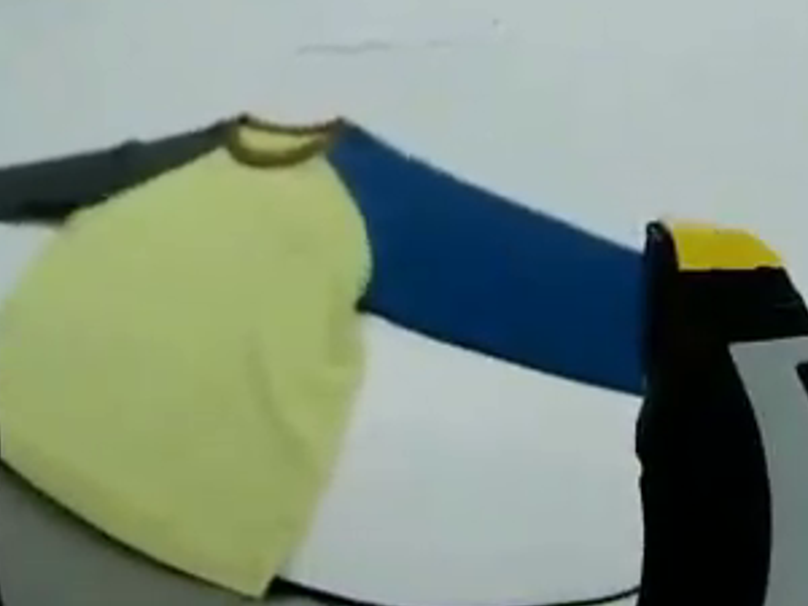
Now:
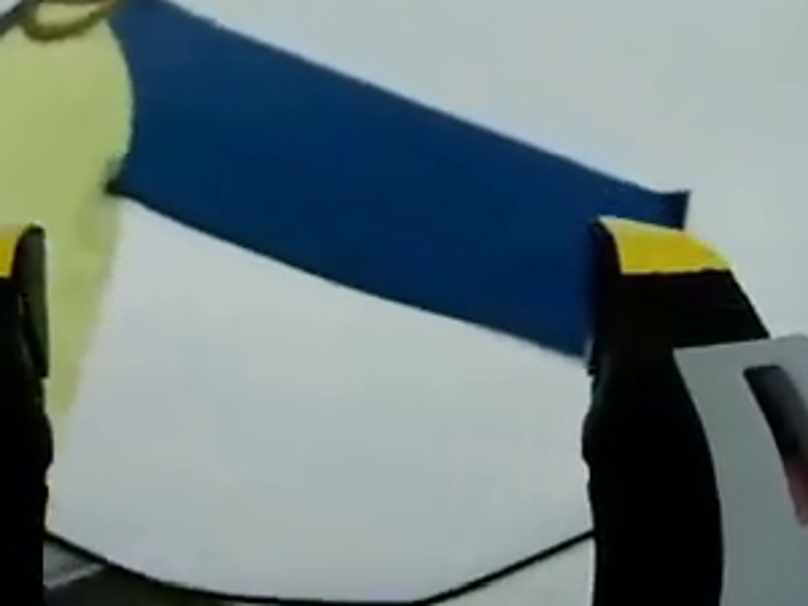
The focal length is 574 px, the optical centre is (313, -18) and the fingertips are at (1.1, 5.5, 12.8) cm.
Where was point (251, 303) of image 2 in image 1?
[493, 403]
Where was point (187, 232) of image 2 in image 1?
[434, 344]
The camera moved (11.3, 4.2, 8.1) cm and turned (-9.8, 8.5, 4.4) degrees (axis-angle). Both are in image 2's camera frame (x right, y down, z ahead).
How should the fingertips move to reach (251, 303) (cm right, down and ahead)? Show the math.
Match in image 1: (493, 403)
Lens distortion: too large to triangulate
Estimated depth ≈ 24.2 cm
Right of the camera ≈ -2.9 cm
Down from the camera ≈ 15.3 cm
Offset = (right, down, depth) - fingertips = (-2.9, 15.3, 24.2) - (1.1, 5.5, 12.8) = (-4.0, 9.8, 11.4) cm
Between the fingers? no
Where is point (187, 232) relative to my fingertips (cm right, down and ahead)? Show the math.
Match in image 1: (434, 344)
Lens distortion: too large to triangulate
Estimated depth ≈ 28.4 cm
Right of the camera ≈ -6.8 cm
Down from the camera ≈ 13.6 cm
Offset = (right, down, depth) - fingertips = (-6.8, 13.6, 28.4) - (1.1, 5.5, 12.8) = (-7.9, 8.1, 15.6) cm
Between the fingers? no
